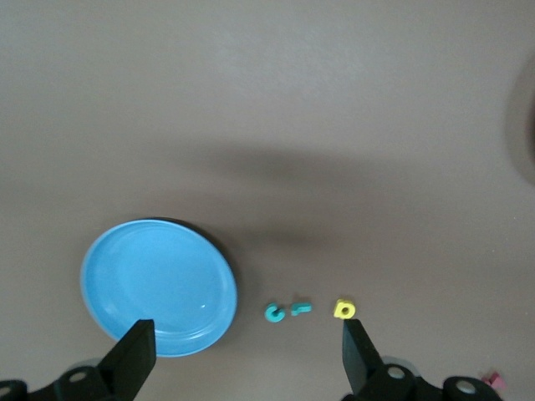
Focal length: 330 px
distance from fingertips to the blue plate near (149, 269)? Reply in plain English. -> The blue plate near (149, 269) is located 11.8in from the end effector's fingertips.
